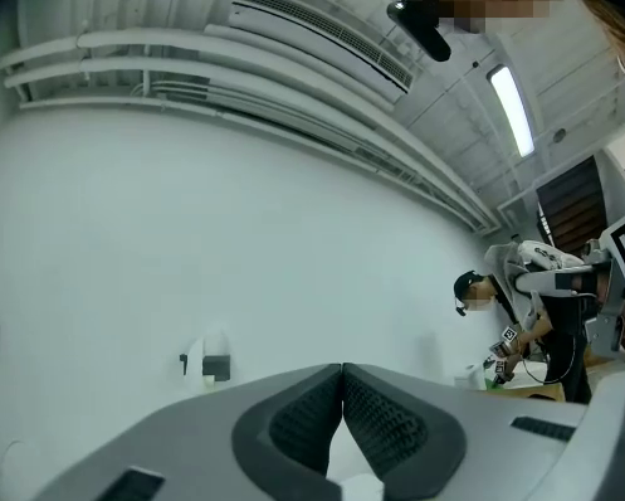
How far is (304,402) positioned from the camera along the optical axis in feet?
0.230

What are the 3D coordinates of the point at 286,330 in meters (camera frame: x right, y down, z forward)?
(-0.133, 0.377, 0.860)

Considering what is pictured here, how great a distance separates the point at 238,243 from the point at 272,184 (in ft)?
1.750

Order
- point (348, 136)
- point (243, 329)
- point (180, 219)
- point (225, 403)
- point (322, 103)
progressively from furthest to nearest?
point (348, 136)
point (322, 103)
point (180, 219)
point (243, 329)
point (225, 403)

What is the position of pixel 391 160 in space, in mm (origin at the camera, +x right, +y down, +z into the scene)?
(820, -993, 1863)

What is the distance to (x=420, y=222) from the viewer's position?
6.339 feet

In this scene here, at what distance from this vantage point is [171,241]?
0.870 m

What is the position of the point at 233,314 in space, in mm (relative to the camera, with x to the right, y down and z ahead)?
(-365, 279, 816)

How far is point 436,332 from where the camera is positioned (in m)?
1.204

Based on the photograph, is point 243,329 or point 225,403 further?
point 243,329

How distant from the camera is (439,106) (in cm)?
159.9

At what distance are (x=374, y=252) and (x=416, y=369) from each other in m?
0.892

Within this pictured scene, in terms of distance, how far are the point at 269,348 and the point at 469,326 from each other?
191.7cm

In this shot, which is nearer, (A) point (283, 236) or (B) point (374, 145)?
(A) point (283, 236)

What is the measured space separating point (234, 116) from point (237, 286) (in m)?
1.395

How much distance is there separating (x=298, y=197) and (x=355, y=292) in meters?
0.769

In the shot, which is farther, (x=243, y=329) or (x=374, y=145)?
(x=374, y=145)

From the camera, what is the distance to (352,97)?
1.472 m

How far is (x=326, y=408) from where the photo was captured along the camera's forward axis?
82 mm

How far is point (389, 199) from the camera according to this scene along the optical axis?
6.062 feet

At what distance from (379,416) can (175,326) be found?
3.001 ft

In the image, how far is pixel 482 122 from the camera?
5.247 feet

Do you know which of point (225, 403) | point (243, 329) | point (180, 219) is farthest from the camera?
point (180, 219)
